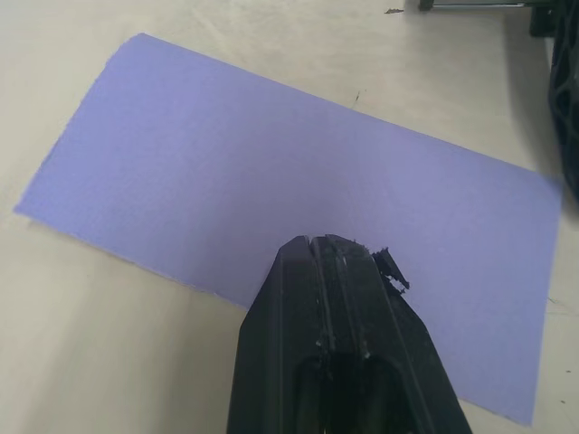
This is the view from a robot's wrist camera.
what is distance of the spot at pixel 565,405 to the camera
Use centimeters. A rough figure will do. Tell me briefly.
Estimated at 9 cm.
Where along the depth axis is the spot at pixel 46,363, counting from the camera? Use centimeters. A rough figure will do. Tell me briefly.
9 cm.
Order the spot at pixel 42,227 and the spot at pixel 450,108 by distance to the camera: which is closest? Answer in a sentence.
The spot at pixel 42,227 is closer.
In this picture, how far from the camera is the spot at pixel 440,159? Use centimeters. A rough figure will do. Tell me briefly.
Roughly 12 cm from the viewpoint.
